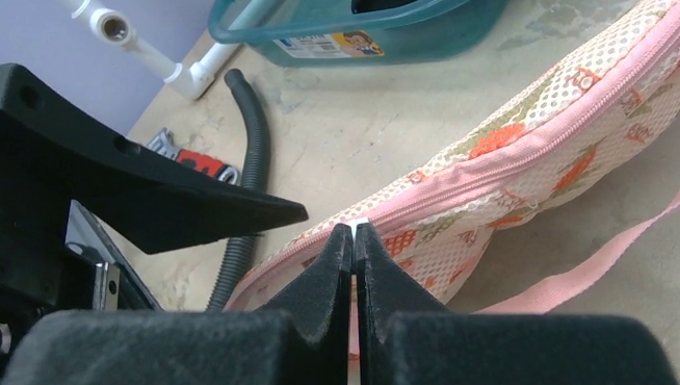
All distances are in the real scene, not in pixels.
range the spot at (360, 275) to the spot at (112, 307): 14.0 centimeters
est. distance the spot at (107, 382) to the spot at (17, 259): 13.5 centimeters
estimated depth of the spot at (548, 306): 25.4 centimeters
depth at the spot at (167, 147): 59.9 centimeters
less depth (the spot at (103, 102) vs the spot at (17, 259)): The spot at (17, 259)
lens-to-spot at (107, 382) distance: 3.2 centimeters
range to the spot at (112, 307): 19.5 centimeters
